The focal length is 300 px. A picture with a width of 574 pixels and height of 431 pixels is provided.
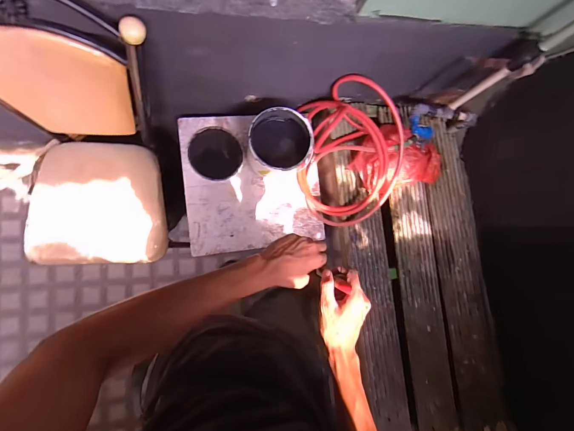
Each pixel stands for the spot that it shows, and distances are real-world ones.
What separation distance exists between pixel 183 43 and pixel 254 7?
207mm

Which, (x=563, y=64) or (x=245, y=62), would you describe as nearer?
(x=245, y=62)

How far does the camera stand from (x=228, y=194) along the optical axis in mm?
994

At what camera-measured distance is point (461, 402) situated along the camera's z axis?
3.367 ft

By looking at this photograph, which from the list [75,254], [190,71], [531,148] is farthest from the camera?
[531,148]

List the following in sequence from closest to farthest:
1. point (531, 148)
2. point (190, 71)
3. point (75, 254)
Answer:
point (190, 71), point (75, 254), point (531, 148)

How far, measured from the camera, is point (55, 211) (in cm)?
85.7

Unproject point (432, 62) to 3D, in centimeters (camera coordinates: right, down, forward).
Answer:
(40.3, -42.3, 82.6)

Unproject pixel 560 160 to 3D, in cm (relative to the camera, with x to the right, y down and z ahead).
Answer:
(94.7, -19.1, 103.3)

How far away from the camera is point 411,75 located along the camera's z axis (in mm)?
884

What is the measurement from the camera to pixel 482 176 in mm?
1419

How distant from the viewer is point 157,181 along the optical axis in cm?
92.1

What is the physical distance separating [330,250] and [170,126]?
741 millimetres

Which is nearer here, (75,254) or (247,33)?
(247,33)

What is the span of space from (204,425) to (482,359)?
40.52 inches

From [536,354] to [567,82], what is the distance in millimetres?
978

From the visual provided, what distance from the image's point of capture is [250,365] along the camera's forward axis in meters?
0.42

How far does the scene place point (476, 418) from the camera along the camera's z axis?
100.8 cm

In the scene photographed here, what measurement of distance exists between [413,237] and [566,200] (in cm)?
53.9

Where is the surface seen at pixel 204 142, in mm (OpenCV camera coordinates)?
(-270, -236, 971)

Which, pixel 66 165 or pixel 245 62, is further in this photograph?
pixel 66 165

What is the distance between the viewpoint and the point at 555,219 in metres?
1.08

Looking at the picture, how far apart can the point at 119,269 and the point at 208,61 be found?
1006mm
